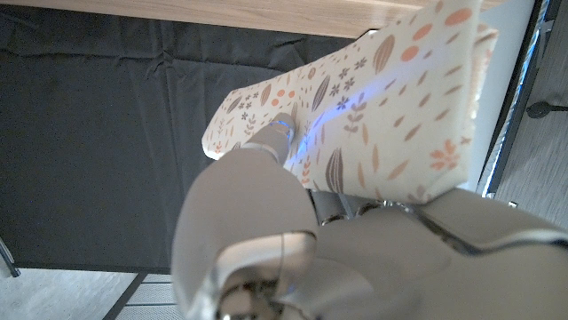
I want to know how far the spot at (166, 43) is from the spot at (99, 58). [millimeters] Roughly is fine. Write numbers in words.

one hundred ninety-two millimetres

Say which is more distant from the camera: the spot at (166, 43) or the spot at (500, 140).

the spot at (500, 140)

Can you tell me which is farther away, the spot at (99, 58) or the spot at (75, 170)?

the spot at (75, 170)

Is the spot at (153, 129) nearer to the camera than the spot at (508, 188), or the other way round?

the spot at (153, 129)

